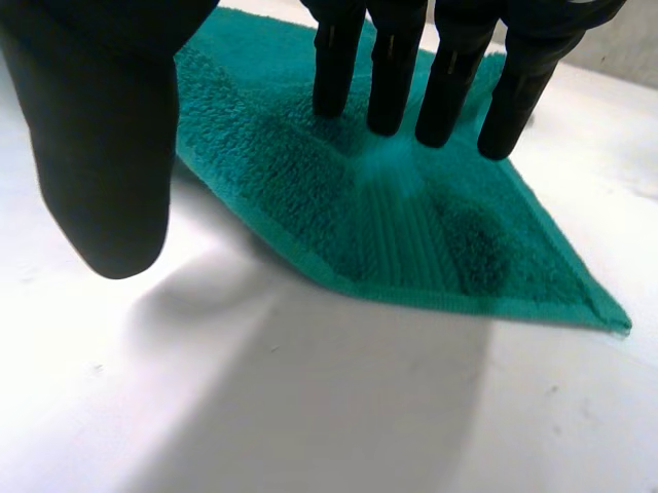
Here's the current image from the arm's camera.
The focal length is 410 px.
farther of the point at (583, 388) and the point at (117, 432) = The point at (583, 388).
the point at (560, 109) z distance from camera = 36.8 cm.
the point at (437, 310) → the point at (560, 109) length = 31.8 cm.
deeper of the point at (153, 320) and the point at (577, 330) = The point at (577, 330).
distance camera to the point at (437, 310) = 14.6 cm.
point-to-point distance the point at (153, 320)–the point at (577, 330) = 15.1 cm.
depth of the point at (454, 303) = 14.6 cm.
